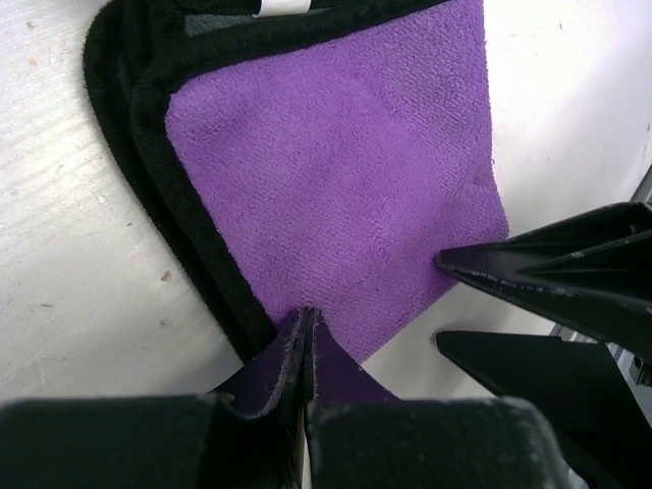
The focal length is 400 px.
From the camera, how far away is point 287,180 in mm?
143

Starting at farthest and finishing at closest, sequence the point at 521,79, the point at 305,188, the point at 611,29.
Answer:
the point at 611,29 → the point at 521,79 → the point at 305,188

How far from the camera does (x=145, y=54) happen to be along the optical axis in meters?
0.118

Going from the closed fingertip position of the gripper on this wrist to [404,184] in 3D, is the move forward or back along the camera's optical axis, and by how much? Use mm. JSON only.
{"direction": "forward", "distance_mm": 26}

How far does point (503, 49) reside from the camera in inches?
9.39

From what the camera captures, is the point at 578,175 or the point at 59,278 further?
the point at 578,175

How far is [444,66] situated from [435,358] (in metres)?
0.139

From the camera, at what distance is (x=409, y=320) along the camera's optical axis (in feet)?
0.578

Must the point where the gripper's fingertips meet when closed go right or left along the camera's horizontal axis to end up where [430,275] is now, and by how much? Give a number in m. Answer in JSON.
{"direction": "right", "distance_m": 0.053}

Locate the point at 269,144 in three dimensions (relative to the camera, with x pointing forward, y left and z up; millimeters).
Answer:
(139, 22, 36)

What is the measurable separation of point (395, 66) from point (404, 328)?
0.388 feet

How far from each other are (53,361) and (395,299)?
4.89 inches

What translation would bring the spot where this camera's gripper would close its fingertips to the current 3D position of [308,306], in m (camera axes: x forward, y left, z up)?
(0.003, 0.001, 0.002)

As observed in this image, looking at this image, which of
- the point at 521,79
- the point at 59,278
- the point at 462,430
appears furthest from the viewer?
the point at 521,79

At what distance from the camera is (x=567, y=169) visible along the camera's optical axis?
0.927ft

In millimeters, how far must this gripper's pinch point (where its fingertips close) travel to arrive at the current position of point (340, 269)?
21

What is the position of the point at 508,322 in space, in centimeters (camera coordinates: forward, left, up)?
(24.2, -10.8, -4.6)

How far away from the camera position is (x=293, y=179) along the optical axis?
0.473ft

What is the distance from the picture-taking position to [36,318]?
11.2 cm

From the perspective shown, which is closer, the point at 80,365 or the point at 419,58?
the point at 80,365

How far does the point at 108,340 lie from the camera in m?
0.122

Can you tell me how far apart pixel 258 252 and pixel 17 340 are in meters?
0.073

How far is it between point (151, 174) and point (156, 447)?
0.106 m

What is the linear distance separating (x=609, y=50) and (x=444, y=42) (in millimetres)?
247

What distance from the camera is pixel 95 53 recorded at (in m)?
0.116

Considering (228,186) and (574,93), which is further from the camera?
(574,93)

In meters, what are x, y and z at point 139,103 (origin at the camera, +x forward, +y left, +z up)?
(0.116, 0.057, 0.042)
